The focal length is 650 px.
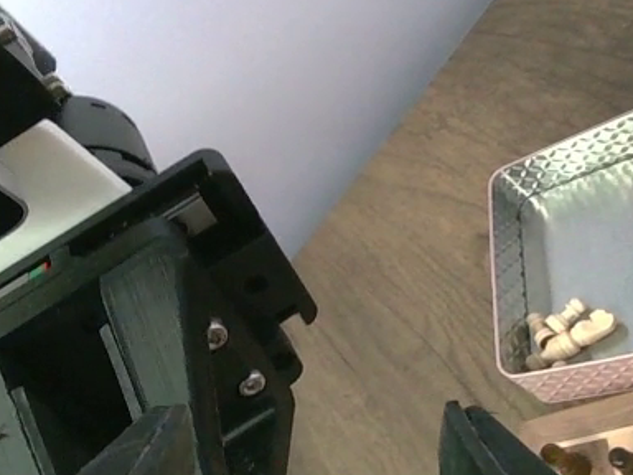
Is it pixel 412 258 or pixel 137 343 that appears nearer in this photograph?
pixel 137 343

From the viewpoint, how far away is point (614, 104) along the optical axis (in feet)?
1.687

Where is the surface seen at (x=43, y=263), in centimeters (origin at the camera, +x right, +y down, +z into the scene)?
(-6.8, 0.6, 15.9)

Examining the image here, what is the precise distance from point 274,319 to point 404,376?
37.4cm

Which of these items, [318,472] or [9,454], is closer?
[9,454]

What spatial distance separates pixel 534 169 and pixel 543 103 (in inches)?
4.15

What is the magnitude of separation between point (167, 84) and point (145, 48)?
0.143ft

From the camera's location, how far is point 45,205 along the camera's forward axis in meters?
0.158

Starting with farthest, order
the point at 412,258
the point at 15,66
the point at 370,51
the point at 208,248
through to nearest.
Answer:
the point at 370,51, the point at 412,258, the point at 208,248, the point at 15,66

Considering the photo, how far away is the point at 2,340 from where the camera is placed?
14.2 centimetres

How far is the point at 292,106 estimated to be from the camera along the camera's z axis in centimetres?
73.4

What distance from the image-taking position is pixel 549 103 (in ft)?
1.855

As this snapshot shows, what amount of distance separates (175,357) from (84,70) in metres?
0.572

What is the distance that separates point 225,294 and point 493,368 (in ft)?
1.155

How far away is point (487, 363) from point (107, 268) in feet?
1.297

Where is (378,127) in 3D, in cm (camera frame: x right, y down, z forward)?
(7.6, -13.5, 79.0)

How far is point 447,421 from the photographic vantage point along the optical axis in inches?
3.67

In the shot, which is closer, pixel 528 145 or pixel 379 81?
pixel 528 145

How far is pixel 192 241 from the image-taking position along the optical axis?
6.66 inches

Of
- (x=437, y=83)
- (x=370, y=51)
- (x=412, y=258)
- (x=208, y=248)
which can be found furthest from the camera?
(x=370, y=51)

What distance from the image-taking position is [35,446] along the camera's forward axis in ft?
0.418

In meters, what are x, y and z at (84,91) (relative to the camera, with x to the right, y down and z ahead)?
(-0.234, -0.148, 0.639)

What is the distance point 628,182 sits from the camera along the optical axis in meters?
0.469
